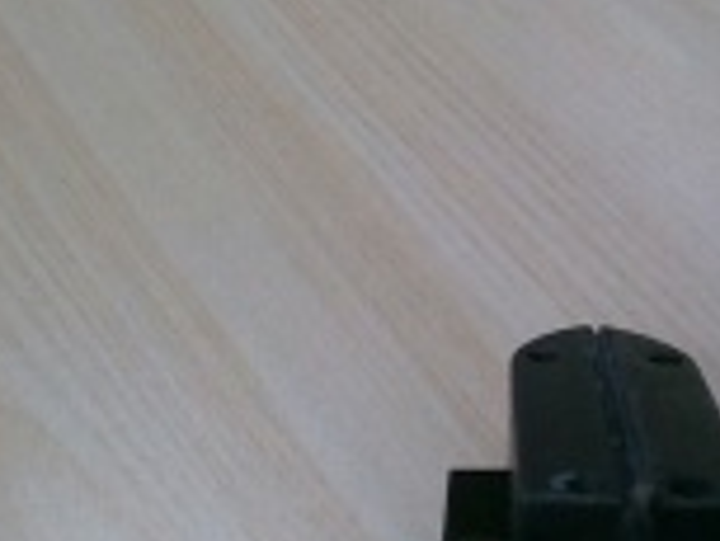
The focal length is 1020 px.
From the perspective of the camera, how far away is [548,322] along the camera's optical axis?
0.465 feet

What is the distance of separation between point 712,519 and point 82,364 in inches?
4.54

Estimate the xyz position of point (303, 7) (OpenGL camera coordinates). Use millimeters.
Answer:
(-9, 45, -183)

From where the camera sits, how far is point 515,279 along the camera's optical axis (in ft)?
0.480

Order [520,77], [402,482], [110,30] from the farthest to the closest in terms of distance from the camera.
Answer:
[110,30] > [520,77] > [402,482]

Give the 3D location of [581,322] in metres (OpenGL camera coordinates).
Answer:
(0.031, -0.007, -0.140)

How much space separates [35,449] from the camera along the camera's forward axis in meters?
0.160

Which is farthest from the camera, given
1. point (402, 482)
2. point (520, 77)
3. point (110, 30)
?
point (110, 30)

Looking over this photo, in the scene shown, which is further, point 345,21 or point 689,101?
point 345,21

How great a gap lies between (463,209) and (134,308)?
0.054 metres

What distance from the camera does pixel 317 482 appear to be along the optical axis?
14.2cm

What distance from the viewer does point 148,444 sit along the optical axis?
0.154 meters

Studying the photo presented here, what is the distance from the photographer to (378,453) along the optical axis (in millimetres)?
141

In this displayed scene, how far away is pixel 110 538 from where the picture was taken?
14.9 cm

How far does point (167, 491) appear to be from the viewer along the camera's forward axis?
14.9cm

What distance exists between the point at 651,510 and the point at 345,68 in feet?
0.382

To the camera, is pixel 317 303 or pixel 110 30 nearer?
pixel 317 303

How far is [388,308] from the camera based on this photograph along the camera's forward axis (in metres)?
0.151

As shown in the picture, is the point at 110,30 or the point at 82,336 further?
the point at 110,30

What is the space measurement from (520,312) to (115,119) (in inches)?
3.26

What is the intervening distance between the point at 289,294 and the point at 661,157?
59 mm

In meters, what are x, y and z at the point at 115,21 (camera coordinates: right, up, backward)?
(-0.044, 0.045, -0.196)

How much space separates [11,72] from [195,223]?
0.179ft
